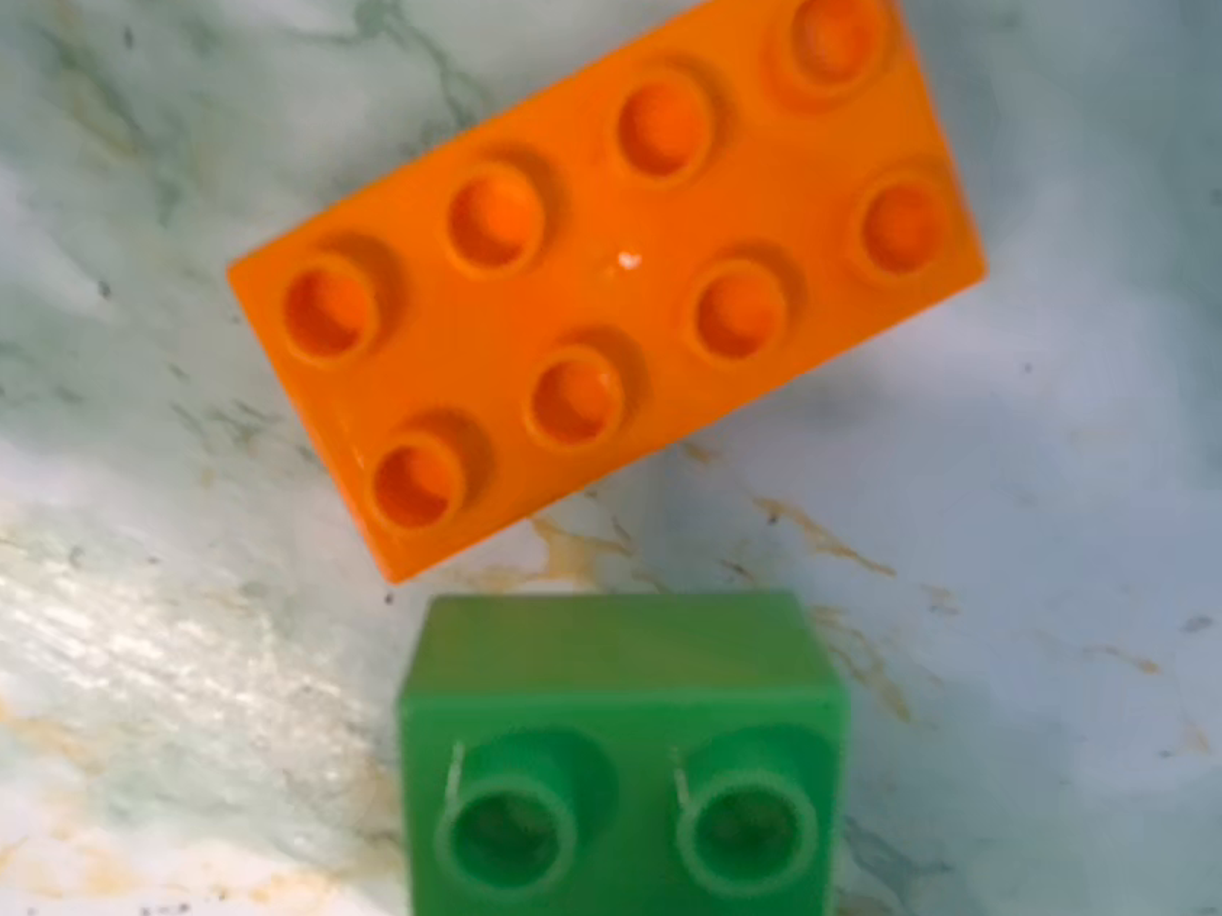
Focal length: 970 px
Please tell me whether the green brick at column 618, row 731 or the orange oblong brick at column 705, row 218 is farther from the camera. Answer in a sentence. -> Seen from the camera, of the green brick at column 618, row 731 and the orange oblong brick at column 705, row 218 the further one is the orange oblong brick.
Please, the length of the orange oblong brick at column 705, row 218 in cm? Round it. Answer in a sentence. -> The object referred to as the orange oblong brick at column 705, row 218 is roughly 6 cm long.
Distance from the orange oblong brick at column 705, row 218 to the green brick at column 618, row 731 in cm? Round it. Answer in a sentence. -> The straight-line distance between the green brick at column 618, row 731 and the orange oblong brick at column 705, row 218 is 5 cm.
